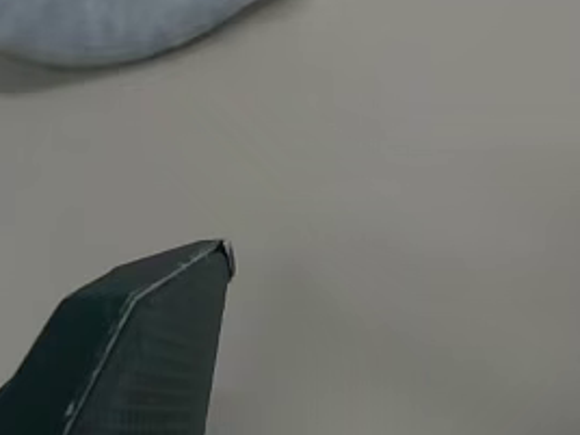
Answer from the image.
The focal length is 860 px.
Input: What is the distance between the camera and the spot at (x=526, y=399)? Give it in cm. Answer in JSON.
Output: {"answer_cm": 10.6}
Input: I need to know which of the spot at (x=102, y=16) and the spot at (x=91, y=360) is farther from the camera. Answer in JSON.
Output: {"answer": "spot at (x=102, y=16)"}
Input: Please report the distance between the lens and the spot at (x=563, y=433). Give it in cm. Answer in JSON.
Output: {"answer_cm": 10.2}
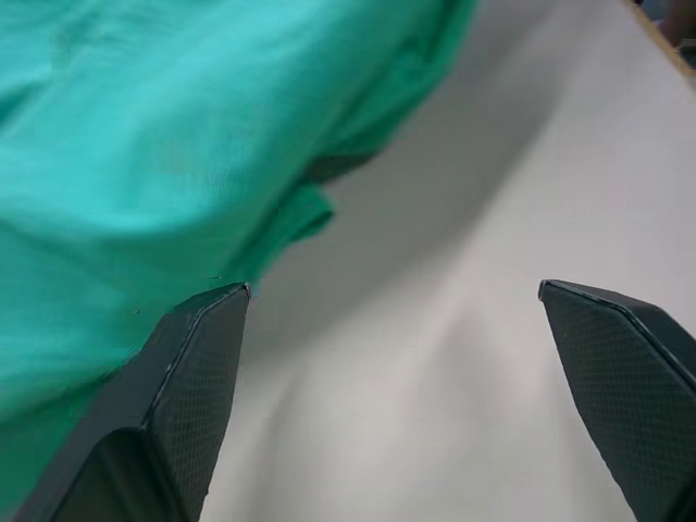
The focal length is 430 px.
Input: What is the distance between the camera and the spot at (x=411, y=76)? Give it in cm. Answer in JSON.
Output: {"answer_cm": 15.8}
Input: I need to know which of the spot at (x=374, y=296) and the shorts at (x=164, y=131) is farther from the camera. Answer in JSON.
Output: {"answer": "spot at (x=374, y=296)"}
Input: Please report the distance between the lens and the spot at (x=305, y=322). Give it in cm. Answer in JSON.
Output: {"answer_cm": 14.8}
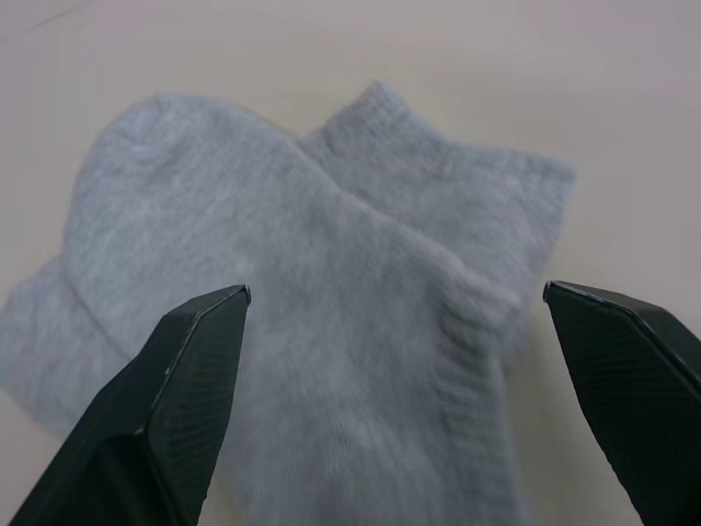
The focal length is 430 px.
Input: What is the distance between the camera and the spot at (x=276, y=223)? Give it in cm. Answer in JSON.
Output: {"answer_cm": 12.9}
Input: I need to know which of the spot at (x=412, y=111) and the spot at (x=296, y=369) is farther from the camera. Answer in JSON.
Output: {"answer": "spot at (x=412, y=111)"}
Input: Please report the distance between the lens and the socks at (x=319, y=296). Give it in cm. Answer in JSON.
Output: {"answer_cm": 11.5}
